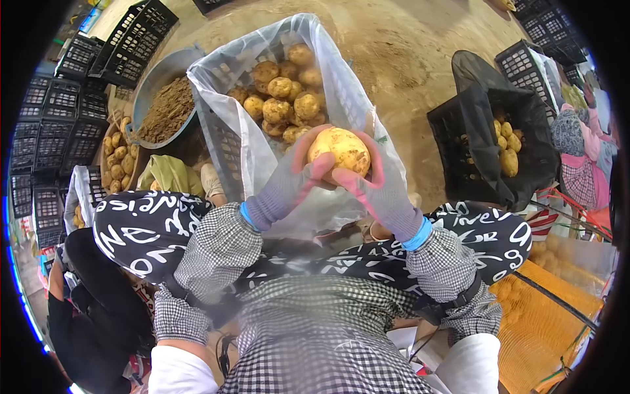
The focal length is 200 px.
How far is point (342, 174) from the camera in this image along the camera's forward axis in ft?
0.802

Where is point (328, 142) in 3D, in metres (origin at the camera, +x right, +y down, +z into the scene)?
(0.013, -0.074, 0.249)

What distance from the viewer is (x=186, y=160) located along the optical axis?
0.652 meters

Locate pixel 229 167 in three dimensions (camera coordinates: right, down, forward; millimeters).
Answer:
(-203, -76, 422)

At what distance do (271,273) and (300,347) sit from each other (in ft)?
0.584

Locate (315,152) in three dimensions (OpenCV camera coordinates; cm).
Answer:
(-0.5, -6.4, 26.2)

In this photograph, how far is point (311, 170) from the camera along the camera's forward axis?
0.245 m

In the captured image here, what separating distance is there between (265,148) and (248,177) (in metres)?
0.111

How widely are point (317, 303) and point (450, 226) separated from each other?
284 millimetres

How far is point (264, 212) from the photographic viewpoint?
256mm

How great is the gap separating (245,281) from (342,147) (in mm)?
296

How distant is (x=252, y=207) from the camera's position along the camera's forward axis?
0.254 meters

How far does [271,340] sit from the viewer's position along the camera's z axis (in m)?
0.215

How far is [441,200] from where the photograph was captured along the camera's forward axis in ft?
2.194

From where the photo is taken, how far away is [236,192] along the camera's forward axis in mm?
411

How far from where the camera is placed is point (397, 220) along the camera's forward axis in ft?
0.848

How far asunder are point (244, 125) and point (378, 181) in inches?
12.44
